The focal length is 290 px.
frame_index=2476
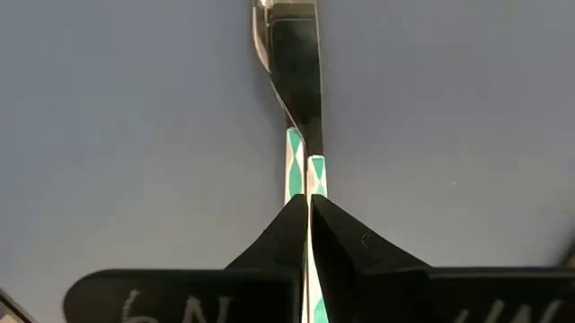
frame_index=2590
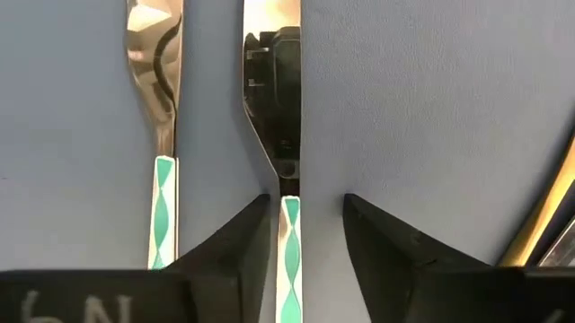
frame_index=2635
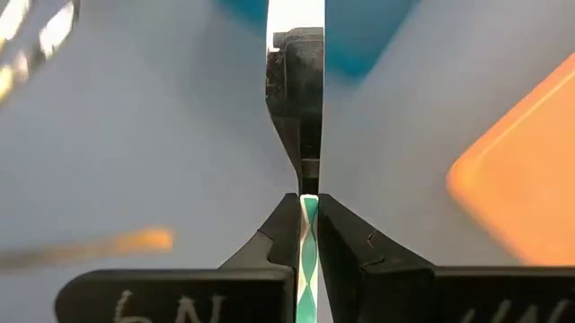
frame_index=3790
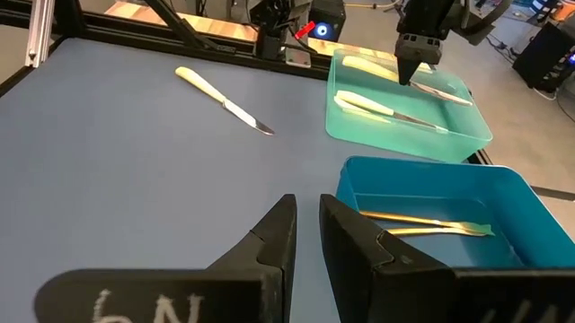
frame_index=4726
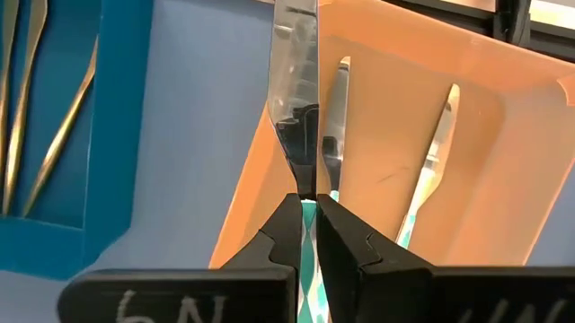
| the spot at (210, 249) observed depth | 0.271 meters |
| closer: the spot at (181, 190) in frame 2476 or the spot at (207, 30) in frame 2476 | the spot at (207, 30) in frame 2476 |
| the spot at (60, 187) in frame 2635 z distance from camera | 0.296 meters |
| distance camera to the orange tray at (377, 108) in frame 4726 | 0.244 meters |
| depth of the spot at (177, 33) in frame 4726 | 0.257 meters |
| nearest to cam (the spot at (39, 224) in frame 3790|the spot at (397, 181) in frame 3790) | the spot at (39, 224) in frame 3790 |
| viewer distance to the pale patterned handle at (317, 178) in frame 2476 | 0.120 meters |
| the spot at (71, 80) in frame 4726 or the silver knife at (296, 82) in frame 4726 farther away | the spot at (71, 80) in frame 4726 |
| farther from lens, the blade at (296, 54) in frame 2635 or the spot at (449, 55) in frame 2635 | the spot at (449, 55) in frame 2635 |
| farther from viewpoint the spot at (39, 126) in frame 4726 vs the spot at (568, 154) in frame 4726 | the spot at (39, 126) in frame 4726 |
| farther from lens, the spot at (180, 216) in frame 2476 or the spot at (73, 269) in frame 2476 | the spot at (73, 269) in frame 2476 |
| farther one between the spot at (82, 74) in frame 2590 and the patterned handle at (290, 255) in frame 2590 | the patterned handle at (290, 255) in frame 2590 |
